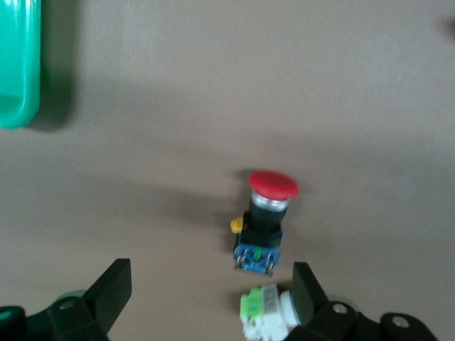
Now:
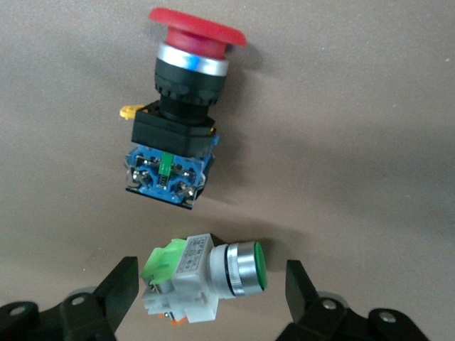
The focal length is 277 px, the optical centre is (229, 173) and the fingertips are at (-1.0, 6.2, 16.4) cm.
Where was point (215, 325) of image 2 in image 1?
out of view
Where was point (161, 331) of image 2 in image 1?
out of view
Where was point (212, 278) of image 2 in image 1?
[286, 315]
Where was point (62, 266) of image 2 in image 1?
[176, 311]
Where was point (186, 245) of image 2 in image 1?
[263, 292]
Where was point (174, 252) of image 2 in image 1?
[256, 298]
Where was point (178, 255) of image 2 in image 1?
[260, 300]
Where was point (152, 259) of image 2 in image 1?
[243, 303]
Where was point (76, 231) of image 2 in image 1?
[188, 289]
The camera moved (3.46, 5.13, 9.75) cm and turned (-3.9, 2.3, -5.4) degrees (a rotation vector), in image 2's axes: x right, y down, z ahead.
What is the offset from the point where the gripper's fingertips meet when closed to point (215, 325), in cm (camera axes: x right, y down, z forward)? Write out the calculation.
Same point in image 1: out of view, so can't triangulate
Estimated depth ≈ 18.7 cm
Right of the camera = (x − centre x) × depth ÷ focal length = (215 − 229) × 18.7 ÷ 277 = -0.9 cm
Down from the camera = (y − centre y) × depth ÷ focal length = (325 − 173) × 18.7 ÷ 277 = 10.3 cm
From the fingertips = (right, down, depth) − fingertips = (-0.9, 10.3, 18.7) − (-1.0, 6.2, 16.4) = (0.1, 4.1, 2.3) cm
Would closing now pinch that exact spot? no
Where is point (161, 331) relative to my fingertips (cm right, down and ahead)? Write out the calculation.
Same point in image 1: out of view, so can't triangulate
Estimated depth ≈ 19.4 cm
Right of the camera ≈ -4.9 cm
Down from the camera ≈ 11.2 cm
From the fingertips = (right, down, depth) − fingertips = (-4.9, 11.2, 19.4) − (-1.0, 6.2, 16.4) = (-3.9, 5.0, 3.0) cm
Would closing now pinch that exact spot? no
